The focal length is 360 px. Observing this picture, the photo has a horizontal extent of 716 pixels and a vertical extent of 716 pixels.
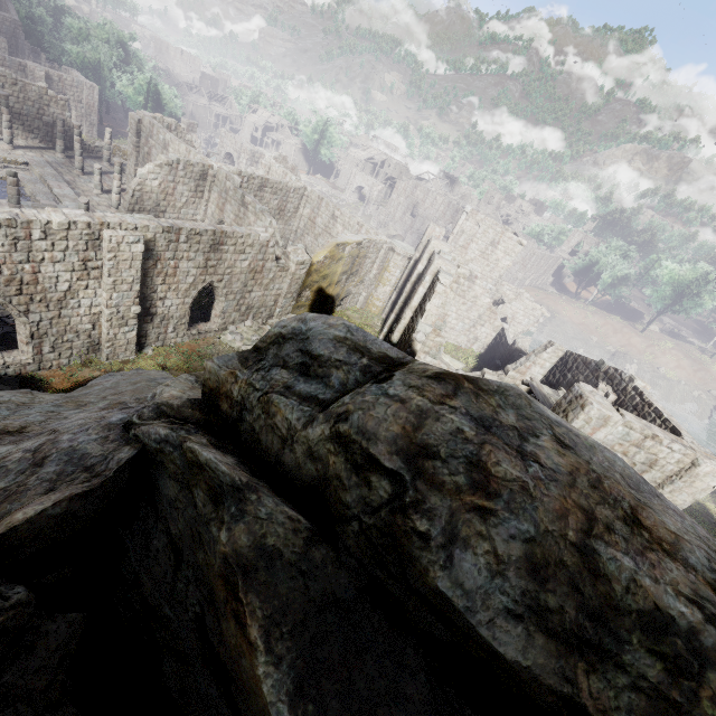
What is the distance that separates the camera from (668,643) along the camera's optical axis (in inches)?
54.5

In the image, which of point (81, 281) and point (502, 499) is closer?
point (502, 499)

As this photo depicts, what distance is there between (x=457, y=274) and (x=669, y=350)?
5679 centimetres

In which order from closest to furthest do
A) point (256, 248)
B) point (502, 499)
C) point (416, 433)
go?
point (502, 499)
point (416, 433)
point (256, 248)

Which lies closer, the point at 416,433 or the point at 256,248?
the point at 416,433

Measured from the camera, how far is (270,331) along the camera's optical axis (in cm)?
279

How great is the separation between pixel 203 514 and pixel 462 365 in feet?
92.8

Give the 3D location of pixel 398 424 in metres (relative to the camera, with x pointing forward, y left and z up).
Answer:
(1.87, -0.21, -0.35)

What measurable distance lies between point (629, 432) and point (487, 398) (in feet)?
43.9

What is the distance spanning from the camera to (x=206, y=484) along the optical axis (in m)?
2.09

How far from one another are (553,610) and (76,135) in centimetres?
4103

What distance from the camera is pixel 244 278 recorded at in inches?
781

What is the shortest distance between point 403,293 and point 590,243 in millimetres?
71711

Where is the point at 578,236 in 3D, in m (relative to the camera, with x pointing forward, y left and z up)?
(77.44, -47.79, 26.26)

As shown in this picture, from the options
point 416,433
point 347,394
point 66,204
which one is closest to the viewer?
point 416,433

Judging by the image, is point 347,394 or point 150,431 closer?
point 347,394

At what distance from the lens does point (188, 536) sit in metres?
2.27

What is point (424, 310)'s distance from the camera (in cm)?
1895

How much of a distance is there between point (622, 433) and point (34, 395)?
15.6m

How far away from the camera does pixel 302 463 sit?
7.02 ft

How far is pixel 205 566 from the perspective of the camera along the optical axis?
208cm

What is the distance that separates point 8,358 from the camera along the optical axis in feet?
45.3

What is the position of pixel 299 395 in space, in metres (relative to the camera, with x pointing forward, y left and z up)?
(2.34, 0.38, -0.24)
